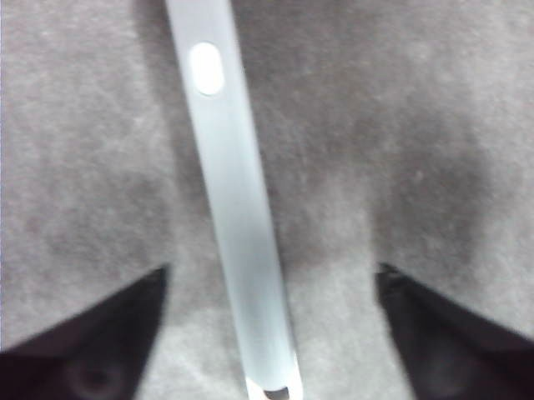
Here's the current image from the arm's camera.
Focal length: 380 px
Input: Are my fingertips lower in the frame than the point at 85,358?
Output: no
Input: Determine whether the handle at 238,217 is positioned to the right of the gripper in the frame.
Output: no
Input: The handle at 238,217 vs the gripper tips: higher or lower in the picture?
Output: higher
